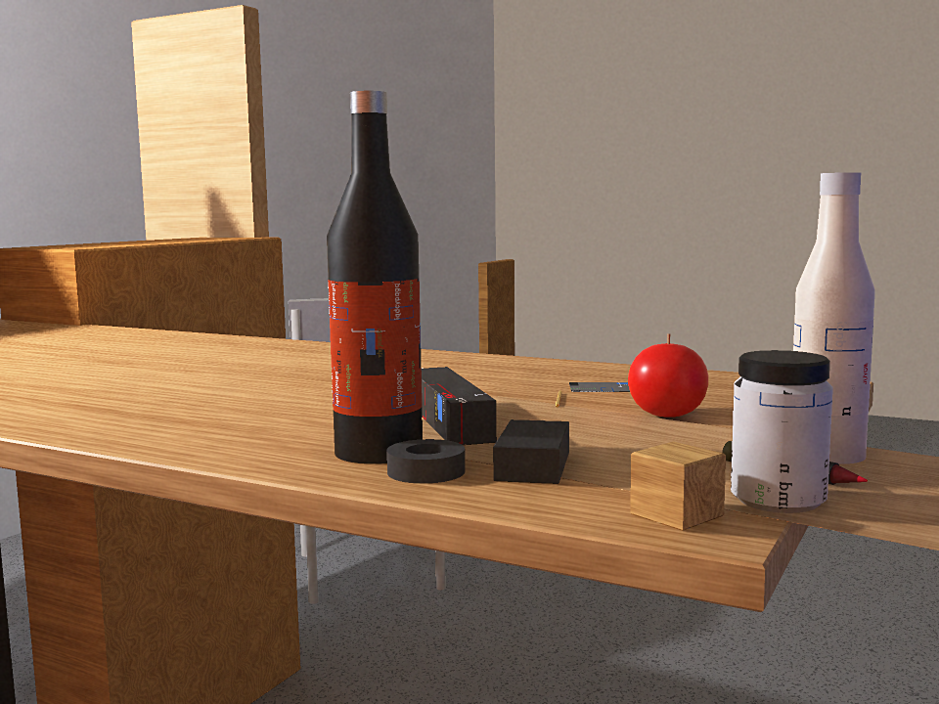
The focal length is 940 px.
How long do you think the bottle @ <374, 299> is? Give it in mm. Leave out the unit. 300
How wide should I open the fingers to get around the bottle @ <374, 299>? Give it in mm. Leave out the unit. 74
